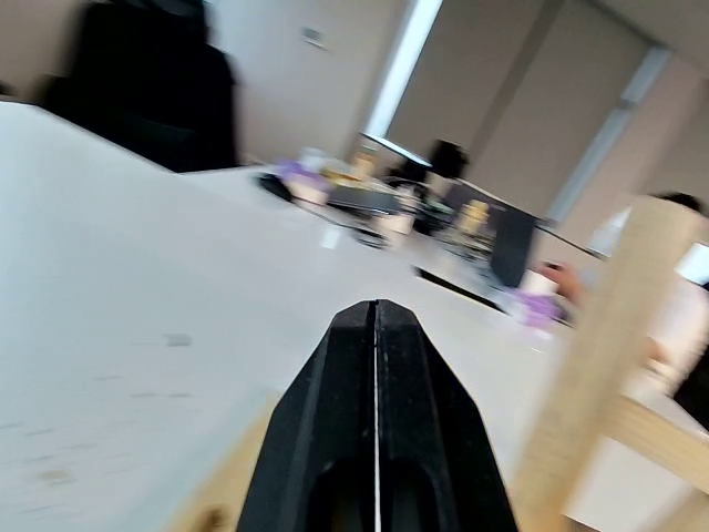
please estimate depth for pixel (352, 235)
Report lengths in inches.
29.9 inches
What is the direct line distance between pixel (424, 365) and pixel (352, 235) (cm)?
70.4 centimeters
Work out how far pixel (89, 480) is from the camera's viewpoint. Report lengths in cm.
16.4 centimeters
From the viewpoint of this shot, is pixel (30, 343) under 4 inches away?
no
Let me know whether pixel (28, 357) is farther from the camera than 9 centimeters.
yes
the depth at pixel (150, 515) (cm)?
16.4 centimeters
